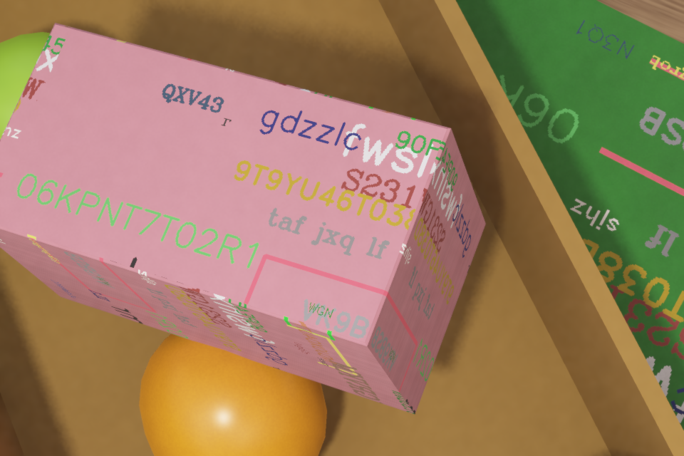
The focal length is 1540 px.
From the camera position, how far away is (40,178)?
441 mm

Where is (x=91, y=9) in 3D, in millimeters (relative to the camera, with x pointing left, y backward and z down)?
(97, -598, -85)

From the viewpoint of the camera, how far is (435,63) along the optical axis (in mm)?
552

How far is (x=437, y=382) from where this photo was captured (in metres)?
0.548

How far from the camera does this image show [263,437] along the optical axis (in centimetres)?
48.3

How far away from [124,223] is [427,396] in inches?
6.29

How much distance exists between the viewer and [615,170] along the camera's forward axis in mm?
578

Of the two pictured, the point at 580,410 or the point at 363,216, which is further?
the point at 580,410

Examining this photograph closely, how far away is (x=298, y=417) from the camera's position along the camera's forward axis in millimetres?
489

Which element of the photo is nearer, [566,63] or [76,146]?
[76,146]

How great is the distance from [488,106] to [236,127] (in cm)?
10.8

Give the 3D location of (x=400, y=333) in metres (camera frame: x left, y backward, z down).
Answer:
(-0.016, -0.429, 0.029)

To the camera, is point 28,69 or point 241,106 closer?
point 241,106

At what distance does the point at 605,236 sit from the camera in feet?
1.868

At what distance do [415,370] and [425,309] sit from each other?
21 millimetres

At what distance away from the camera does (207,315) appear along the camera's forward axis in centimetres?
44.4

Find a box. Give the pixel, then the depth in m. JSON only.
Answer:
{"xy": [239, 212], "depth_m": 0.424}

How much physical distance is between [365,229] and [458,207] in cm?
4.6
